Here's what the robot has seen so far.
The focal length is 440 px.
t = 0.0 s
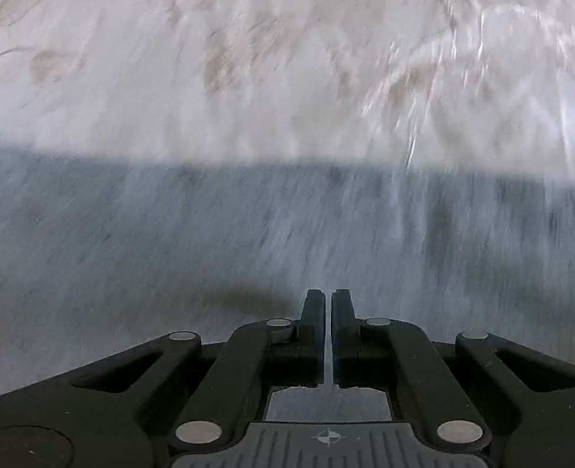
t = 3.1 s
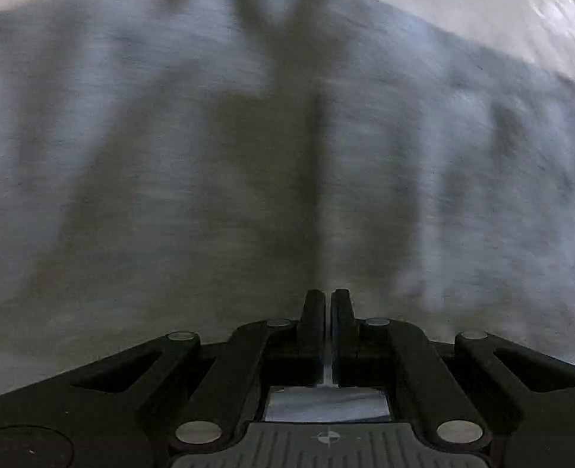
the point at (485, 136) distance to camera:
21 centimeters
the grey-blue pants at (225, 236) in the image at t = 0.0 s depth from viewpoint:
19 centimeters
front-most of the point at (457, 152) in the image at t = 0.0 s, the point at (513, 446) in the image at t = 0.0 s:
the point at (513, 446) in the image at t = 0.0 s
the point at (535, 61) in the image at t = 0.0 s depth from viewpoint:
21 centimeters
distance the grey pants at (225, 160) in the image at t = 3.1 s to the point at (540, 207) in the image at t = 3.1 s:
16 centimeters
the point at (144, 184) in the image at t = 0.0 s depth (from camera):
20 centimeters
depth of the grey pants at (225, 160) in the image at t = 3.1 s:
20 centimeters
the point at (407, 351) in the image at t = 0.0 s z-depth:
9 centimeters
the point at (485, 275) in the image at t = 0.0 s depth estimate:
18 centimeters
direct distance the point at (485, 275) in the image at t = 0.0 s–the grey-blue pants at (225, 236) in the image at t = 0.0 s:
12 centimeters
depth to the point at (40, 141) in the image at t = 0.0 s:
21 centimeters
